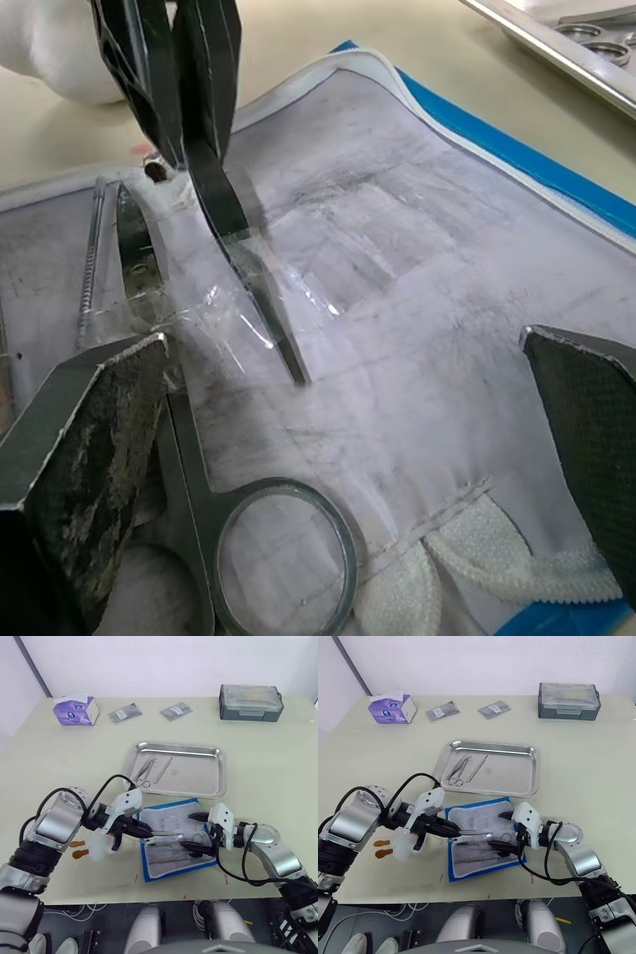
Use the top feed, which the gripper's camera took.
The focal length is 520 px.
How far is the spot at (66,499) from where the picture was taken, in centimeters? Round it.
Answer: I'd say 6 centimeters.
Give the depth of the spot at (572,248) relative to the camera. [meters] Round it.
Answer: Close to 0.11 meters.
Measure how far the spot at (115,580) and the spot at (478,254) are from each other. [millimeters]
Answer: roughly 94 millimeters
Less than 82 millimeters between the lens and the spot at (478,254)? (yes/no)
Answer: no
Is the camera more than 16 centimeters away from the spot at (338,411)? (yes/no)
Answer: no
